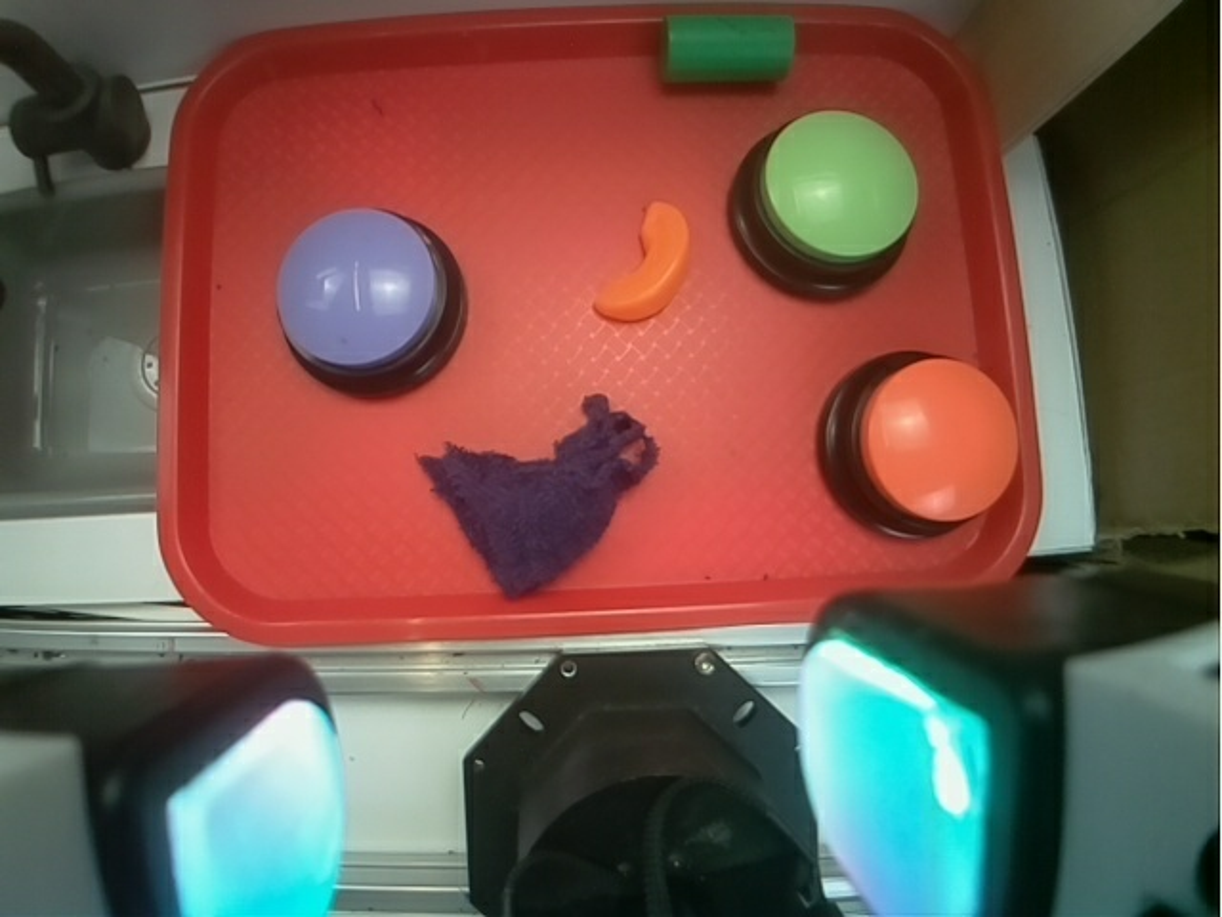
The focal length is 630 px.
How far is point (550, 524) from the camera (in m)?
0.278
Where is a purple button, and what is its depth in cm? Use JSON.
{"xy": [358, 289], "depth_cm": 26.8}
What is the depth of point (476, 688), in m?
0.287
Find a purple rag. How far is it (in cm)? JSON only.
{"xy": [541, 493], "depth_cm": 28.0}
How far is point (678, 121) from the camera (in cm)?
30.9
